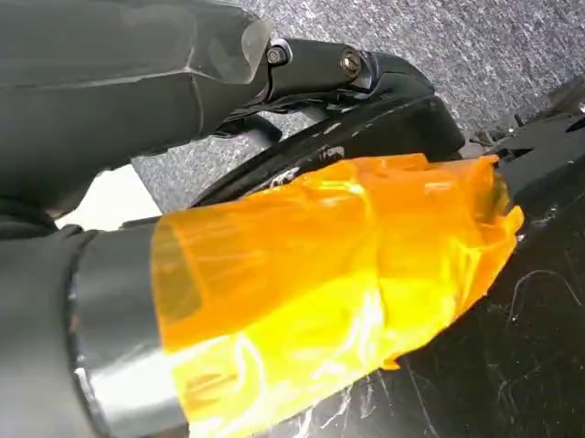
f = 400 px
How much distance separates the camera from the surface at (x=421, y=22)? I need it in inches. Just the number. 6.1
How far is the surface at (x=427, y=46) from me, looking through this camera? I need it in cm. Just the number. 15.6
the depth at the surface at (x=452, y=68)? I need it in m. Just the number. 0.153
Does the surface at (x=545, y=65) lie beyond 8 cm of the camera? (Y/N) Y
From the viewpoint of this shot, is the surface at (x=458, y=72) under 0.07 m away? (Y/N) N
